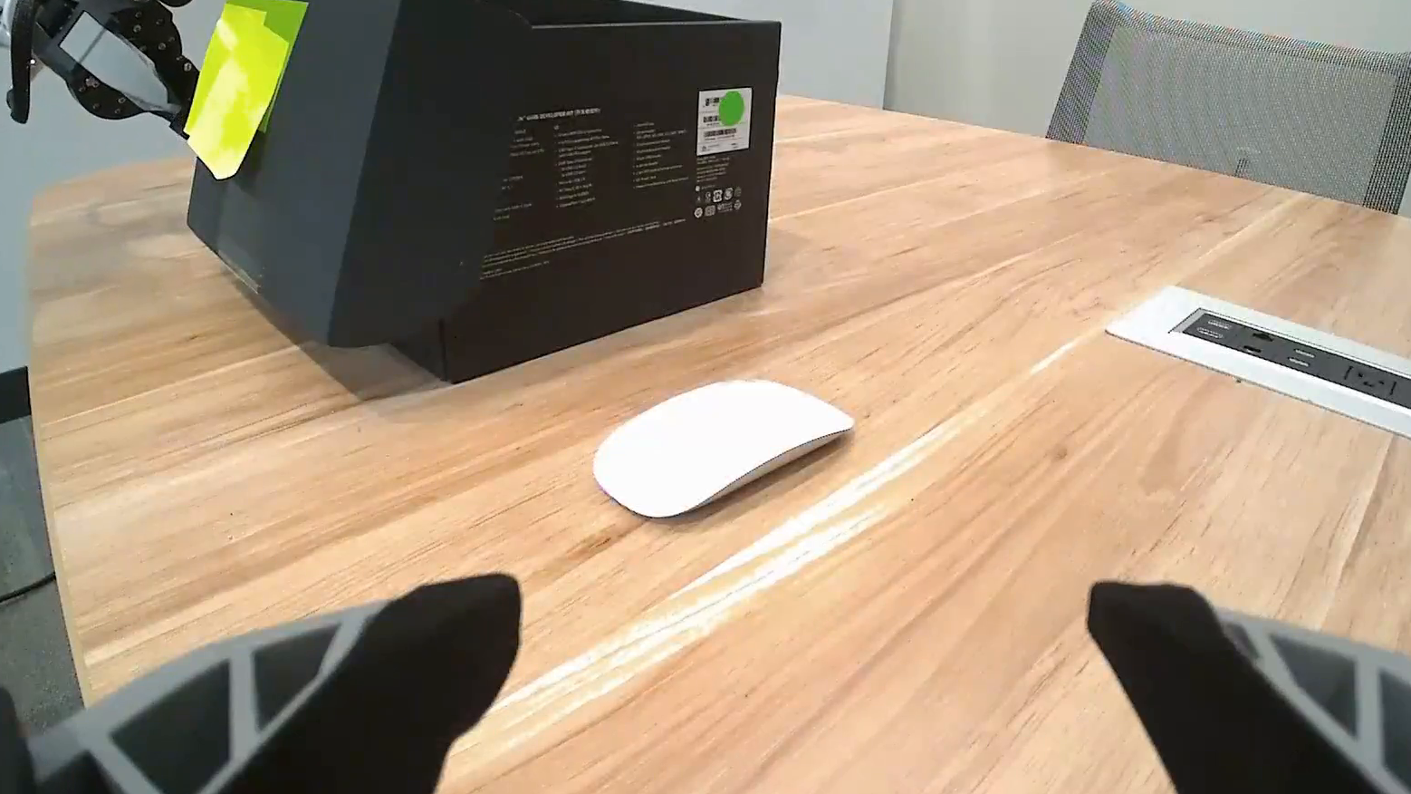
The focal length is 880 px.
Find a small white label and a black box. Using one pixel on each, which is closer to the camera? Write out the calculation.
Small white label: pixel (720, 102), depth ≈ 46.6 cm
Black box: pixel (487, 178), depth ≈ 36.9 cm
Compare the depths: 36.9 < 46.6
Closer: black box
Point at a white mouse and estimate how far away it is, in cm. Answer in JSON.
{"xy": [728, 433], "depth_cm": 34.1}
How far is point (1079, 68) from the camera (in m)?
1.164
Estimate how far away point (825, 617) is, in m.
0.275
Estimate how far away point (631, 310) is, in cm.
46.4
